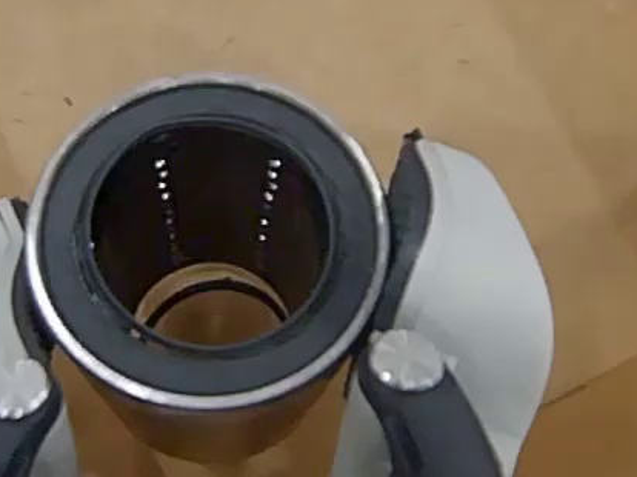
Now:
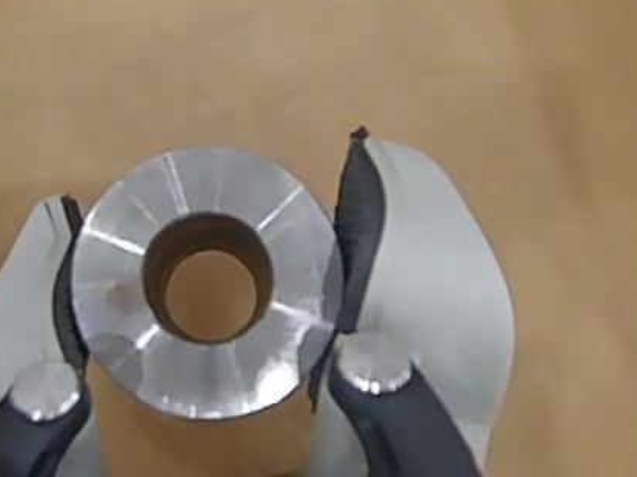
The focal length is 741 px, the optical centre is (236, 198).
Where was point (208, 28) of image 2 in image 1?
out of view
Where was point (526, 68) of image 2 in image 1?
out of view
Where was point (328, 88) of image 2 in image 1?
out of view
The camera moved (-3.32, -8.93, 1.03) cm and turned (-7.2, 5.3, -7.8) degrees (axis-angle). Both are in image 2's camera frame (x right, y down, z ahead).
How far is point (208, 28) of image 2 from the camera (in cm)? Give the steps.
Match in image 1: out of view, so can't triangulate
Estimated depth ≈ 16.9 cm
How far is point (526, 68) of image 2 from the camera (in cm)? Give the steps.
Match in image 1: out of view, so can't triangulate
Estimated depth ≈ 17.0 cm
